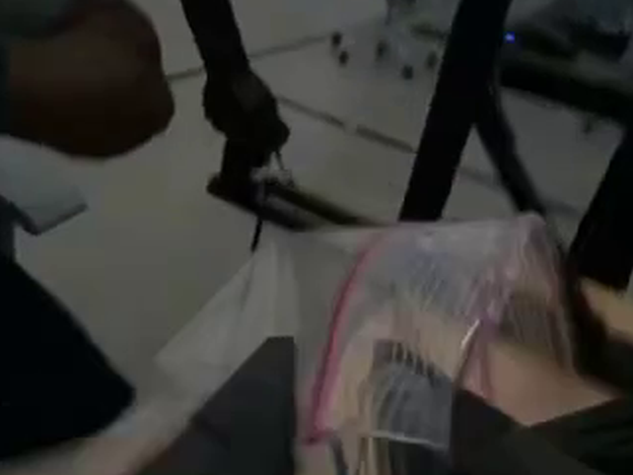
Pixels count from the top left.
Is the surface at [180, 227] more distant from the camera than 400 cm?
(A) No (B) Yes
(A) No
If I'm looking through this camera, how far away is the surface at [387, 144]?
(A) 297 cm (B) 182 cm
(A) 297 cm
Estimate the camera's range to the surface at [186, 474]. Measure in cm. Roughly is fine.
6 cm.
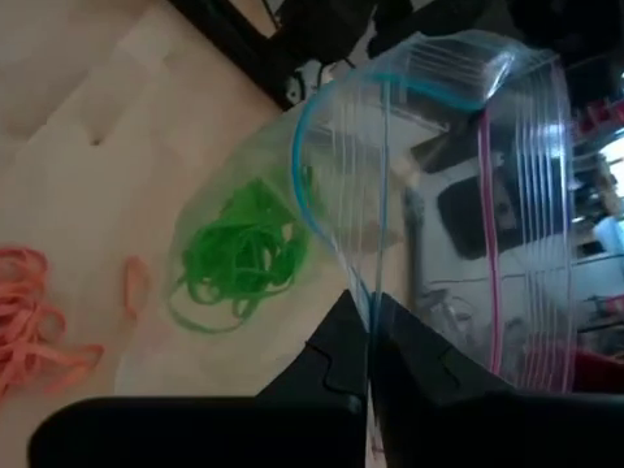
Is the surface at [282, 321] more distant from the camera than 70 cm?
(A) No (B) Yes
(A) No
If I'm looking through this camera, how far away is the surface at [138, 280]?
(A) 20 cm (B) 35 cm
(B) 35 cm
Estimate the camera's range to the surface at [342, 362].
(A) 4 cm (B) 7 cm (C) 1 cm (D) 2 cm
(B) 7 cm
